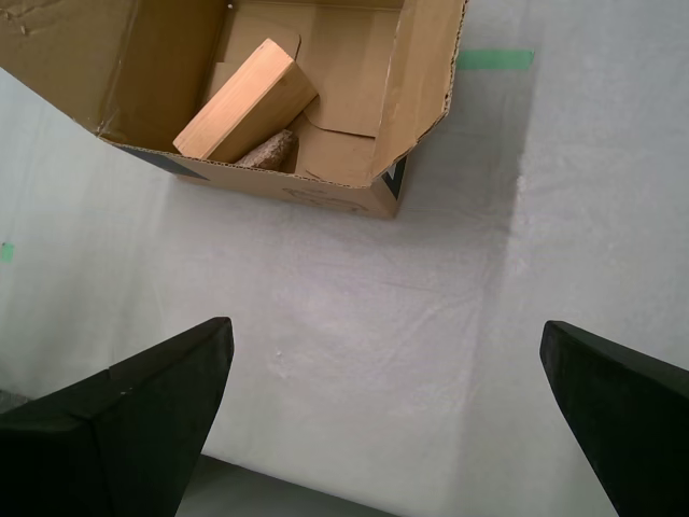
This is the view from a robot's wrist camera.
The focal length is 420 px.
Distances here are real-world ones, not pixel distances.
distance from point (x=38, y=23) to point (x=482, y=432) - 45 cm.
point (x=38, y=23) range from camera - 30 cm.
point (x=94, y=21) camera range - 33 cm.
real distance point (x=25, y=41) to point (x=94, y=21) - 5 cm.
depth reading for point (x=40, y=481) - 5 cm.
sensor-to-point (x=25, y=41) distance - 30 cm.
